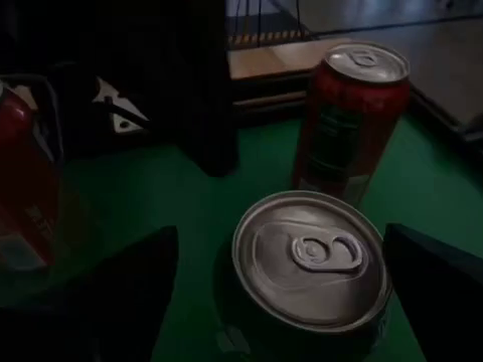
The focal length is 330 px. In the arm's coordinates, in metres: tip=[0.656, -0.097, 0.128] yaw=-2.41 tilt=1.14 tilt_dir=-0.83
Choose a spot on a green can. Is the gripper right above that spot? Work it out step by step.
Green can: at (302, 281)
Spot straight below the gripper: (272, 256)
Gap right in the image: about 0.010 m
Gap up in the image: about -0.009 m
Image right, in the arm's axes = (cos(yaw), sin(yaw)) = (cos(-2.41), sin(-2.41)) = (-0.744, -0.668)
Image up, in the arm's axes = (-sin(yaw), cos(yaw)) = (0.668, -0.744)
Move = gap right * image right + gap up * image up = 0.010 * (-0.744, -0.668) + (-0.009) * (0.668, -0.744) = (-0.013, 0.000) m
Goal = tip + move = (0.656, -0.097) + (-0.013, 0.000) = (0.643, -0.097) m
Length of the move = sqrt((-0.013)^2 + 0.000^2) = 0.013 m
Lined up (within 0.02 m)? 0.013 < 0.02, so yes
